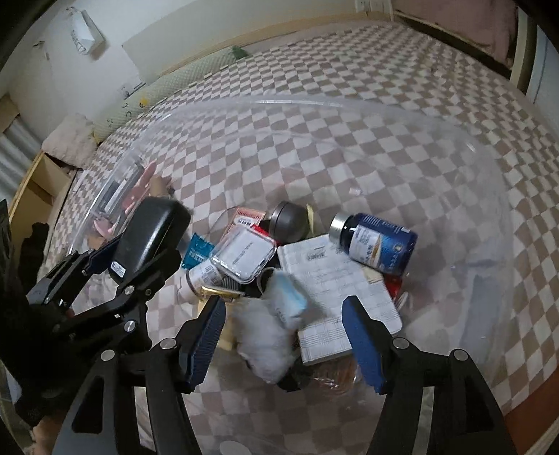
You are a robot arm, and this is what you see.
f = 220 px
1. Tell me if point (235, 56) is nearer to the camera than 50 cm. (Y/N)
N
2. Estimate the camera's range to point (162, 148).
58.9 cm
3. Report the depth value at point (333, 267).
23.9 cm
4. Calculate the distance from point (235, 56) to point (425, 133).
91.2 cm
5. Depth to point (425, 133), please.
34.5 cm
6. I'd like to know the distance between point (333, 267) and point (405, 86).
53.6 cm
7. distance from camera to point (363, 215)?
21.9 cm
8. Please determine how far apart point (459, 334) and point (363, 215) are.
20.0 cm
